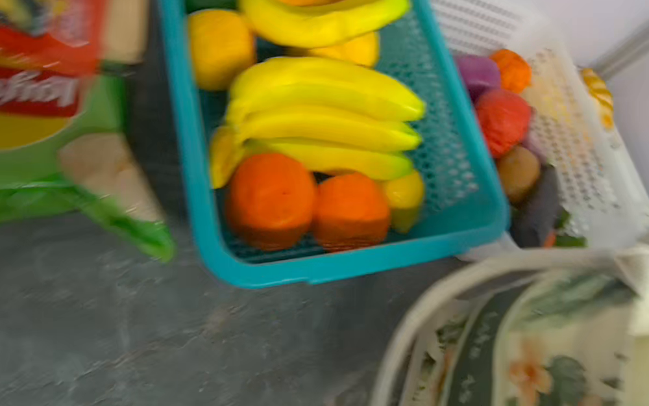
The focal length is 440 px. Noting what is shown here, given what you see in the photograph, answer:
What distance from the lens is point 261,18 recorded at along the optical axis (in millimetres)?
414

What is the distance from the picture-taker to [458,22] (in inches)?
22.60

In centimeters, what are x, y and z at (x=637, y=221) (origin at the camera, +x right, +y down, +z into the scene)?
(39.7, 2.2, 51.3)

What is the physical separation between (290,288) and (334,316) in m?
0.047

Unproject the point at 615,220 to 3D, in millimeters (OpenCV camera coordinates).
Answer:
(379, 21, 530)

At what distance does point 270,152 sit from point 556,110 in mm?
449

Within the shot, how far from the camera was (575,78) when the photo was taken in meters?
0.575

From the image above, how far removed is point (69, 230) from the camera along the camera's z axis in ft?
1.107

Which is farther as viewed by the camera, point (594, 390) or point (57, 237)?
point (57, 237)

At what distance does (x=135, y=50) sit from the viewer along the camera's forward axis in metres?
0.222

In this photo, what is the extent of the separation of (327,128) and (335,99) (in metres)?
0.025

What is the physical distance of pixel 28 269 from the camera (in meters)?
0.318

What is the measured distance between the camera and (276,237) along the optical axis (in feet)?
1.114

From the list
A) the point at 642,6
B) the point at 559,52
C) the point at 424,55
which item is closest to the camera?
the point at 424,55

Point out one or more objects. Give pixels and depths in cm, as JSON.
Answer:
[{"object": "teal basket", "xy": [348, 269], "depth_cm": 29.5}]

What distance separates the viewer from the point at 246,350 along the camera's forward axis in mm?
355

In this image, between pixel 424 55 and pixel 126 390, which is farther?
pixel 424 55

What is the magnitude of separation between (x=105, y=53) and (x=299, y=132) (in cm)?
19.3
